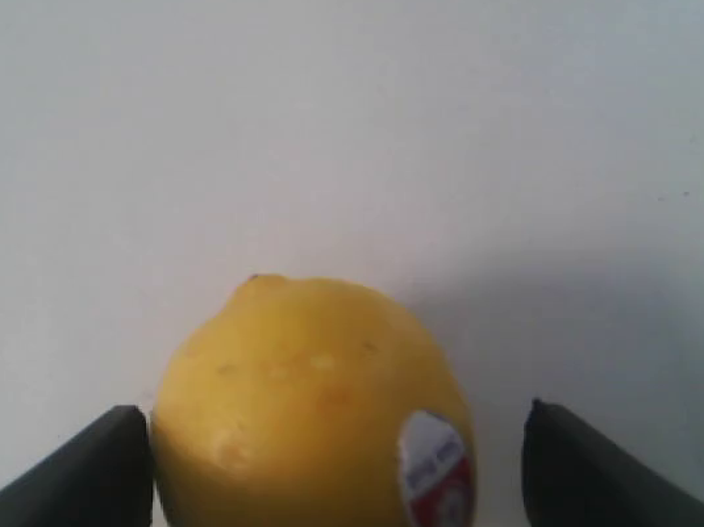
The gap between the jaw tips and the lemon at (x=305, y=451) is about 0.03 meters.
